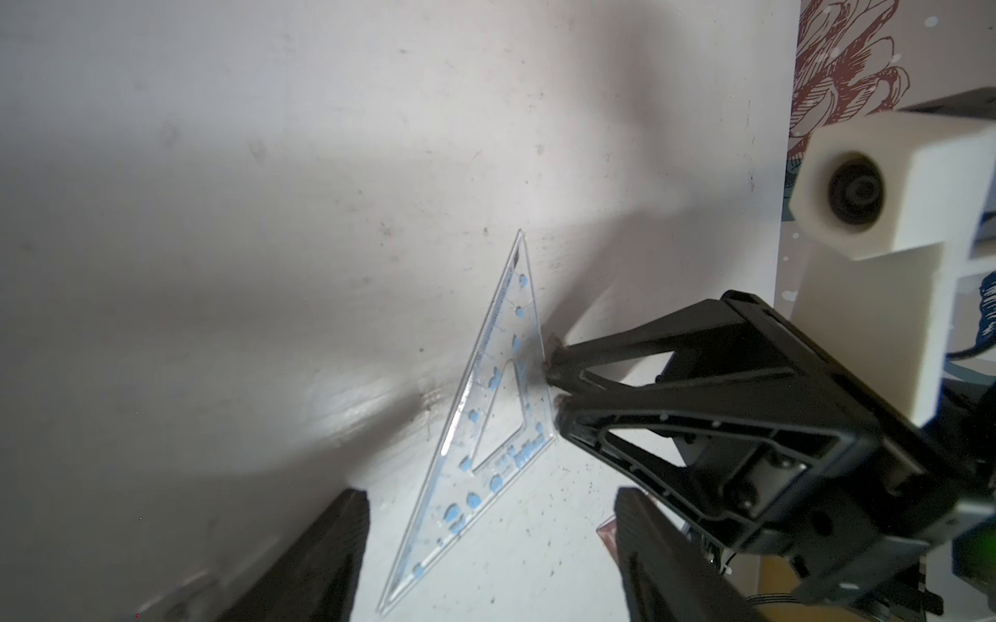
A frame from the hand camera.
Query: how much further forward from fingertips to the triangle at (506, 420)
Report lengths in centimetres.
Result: 4.1 cm
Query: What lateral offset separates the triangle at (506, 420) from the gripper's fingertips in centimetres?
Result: right 0.5 cm
